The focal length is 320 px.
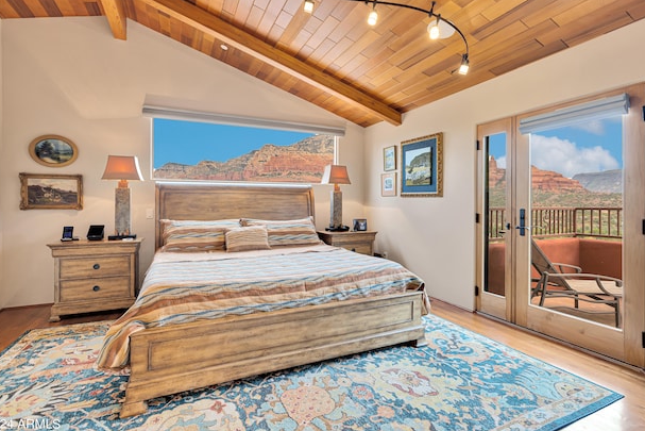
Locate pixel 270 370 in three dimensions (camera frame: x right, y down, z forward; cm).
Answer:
(-37, 109, 224)

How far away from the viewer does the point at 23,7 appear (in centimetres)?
352

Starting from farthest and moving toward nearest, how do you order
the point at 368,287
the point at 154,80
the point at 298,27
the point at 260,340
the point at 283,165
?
the point at 283,165, the point at 154,80, the point at 298,27, the point at 368,287, the point at 260,340

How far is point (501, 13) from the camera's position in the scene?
256cm

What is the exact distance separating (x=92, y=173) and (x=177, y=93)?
4.84 feet

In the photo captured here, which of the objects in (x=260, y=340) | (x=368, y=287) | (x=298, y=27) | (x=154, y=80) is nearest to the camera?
(x=260, y=340)

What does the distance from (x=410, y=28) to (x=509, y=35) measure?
0.85 m

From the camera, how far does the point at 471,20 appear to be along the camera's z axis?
8.90 ft

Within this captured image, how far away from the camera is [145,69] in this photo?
13.6 feet

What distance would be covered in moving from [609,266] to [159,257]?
405 cm

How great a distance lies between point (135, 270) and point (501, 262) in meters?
4.04

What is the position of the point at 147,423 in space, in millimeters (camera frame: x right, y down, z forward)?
(-982, 1161, 1783)

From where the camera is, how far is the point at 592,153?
266cm

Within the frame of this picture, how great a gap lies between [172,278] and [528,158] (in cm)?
333

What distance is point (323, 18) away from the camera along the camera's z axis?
10.4ft

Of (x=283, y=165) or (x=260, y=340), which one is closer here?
(x=260, y=340)

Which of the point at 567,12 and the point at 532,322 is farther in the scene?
the point at 532,322

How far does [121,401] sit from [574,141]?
3983mm

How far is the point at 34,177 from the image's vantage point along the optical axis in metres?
3.71

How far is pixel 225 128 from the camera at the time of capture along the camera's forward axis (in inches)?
183

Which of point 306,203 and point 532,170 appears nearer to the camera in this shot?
point 532,170

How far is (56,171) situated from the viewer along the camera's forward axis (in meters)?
3.81

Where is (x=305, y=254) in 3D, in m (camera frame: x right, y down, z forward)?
(-0.18, 0.42, 3.41)
